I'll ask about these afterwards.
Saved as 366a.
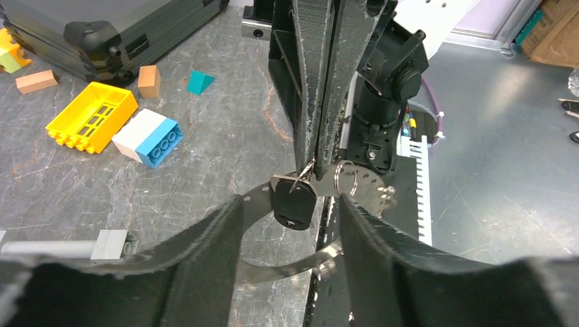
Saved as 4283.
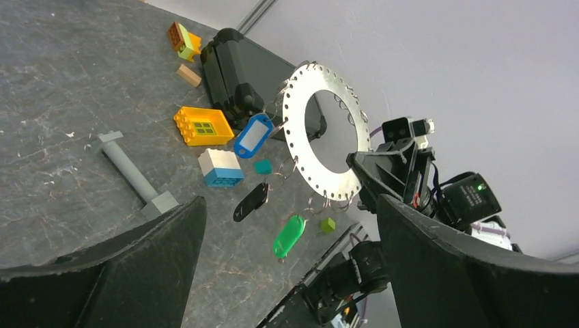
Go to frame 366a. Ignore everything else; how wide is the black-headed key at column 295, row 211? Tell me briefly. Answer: I'd estimate 2.2cm.
